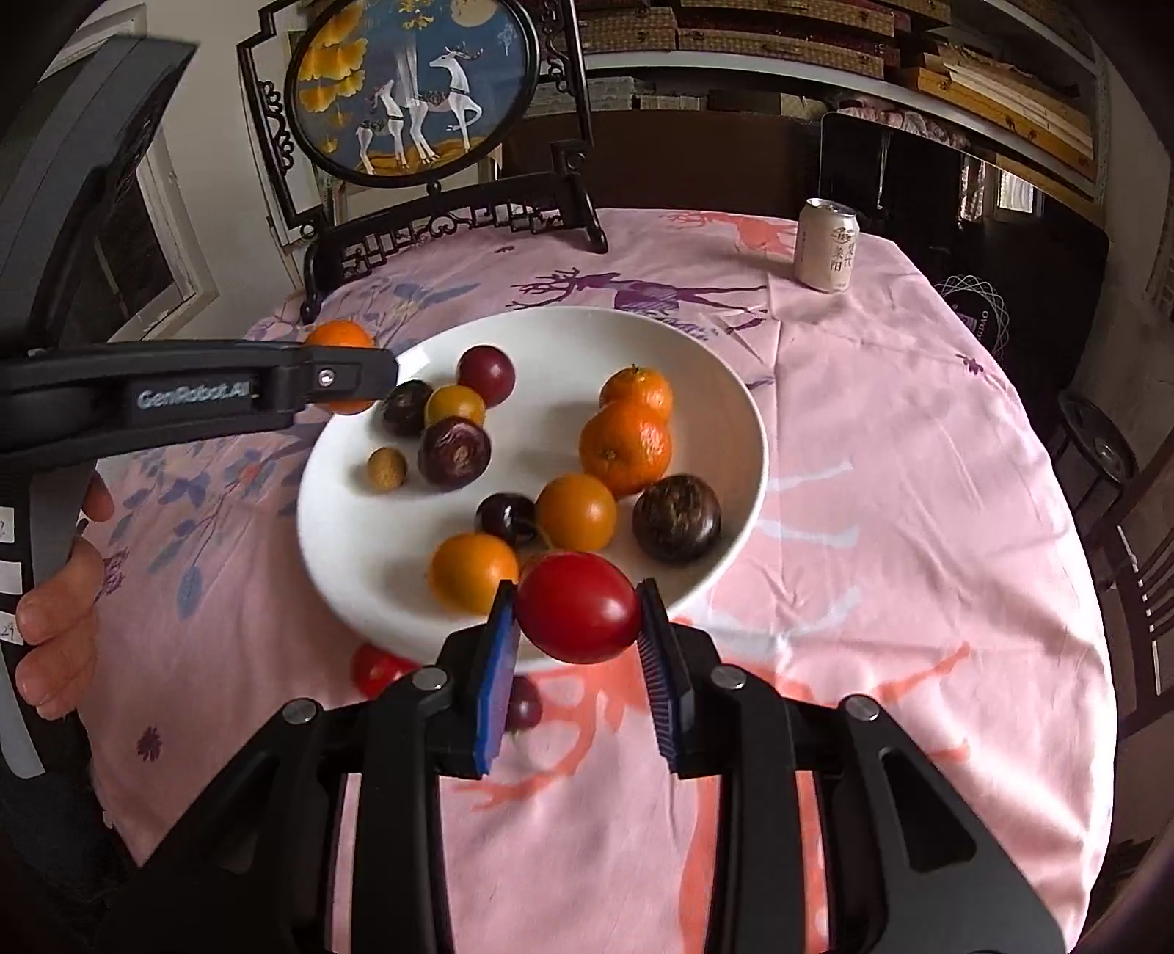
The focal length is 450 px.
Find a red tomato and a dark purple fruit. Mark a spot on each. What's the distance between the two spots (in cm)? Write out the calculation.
Red tomato: pixel (577, 607), depth: about 10.4 cm
Dark purple fruit: pixel (679, 511), depth: about 18.6 cm
Difference in the image plane: about 4.5 cm
Depth difference = 18.6 - 10.4 = 8.2 cm
Straight-line distance = sqrt(difference in the image plane^2 + depth difference^2) = sqrt(4.5^2 + 8.2^2) = 9.4 cm
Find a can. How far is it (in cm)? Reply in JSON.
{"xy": [825, 246], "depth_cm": 34.8}
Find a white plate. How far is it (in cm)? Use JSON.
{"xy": [368, 544], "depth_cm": 22.1}
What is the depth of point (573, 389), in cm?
29.0
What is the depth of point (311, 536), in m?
0.199
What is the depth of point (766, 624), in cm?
18.1
